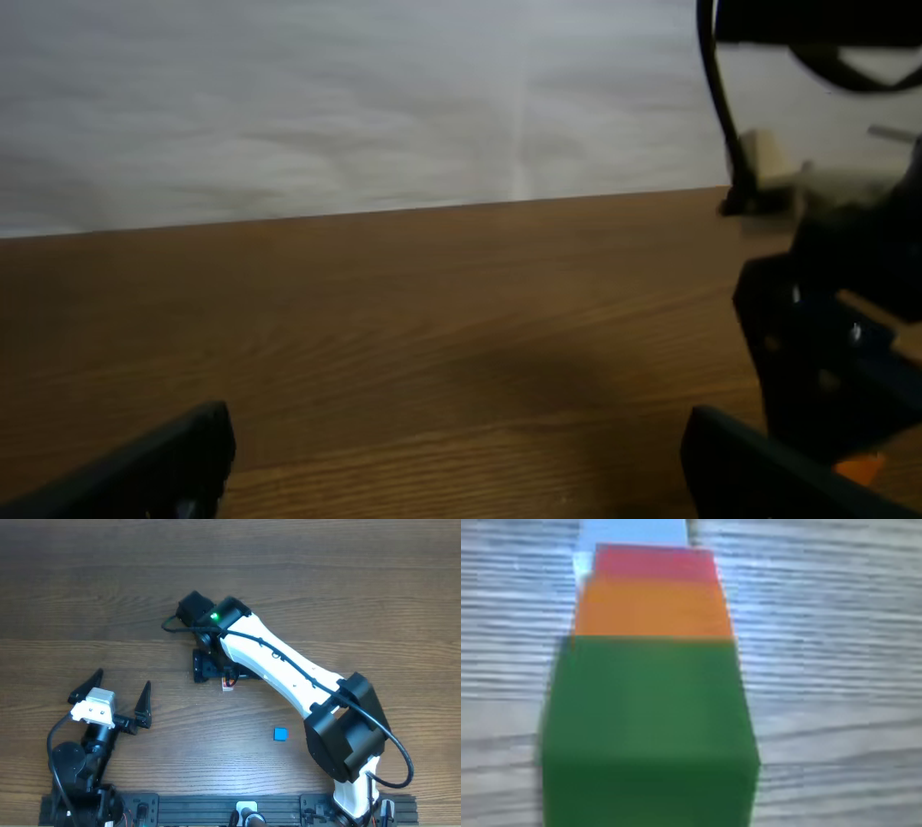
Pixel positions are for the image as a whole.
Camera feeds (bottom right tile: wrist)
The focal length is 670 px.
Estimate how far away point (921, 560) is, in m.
0.18
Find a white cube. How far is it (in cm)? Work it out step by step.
Location: (629, 528)
Edge pixels: (576, 544), (688, 536)
Span in the image = √((688 - 576)² + (544 - 536)²) = 112 px
Actual span ≈ 2.8 cm
Depth = focal length · actual span / span in the image = 670 · 2.8 / 112 = 16.7 cm
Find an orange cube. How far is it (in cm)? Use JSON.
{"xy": [653, 609], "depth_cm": 10.8}
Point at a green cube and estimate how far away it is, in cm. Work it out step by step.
Location: (647, 764)
Edge pixels: (539, 767), (757, 767)
Span in the image = 757 - 539 = 218 px
Actual span ≈ 2.6 cm
Depth = focal length · actual span / span in the image = 670 · 2.6 / 218 = 8.0 cm
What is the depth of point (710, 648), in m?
0.10
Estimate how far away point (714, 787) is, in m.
0.08
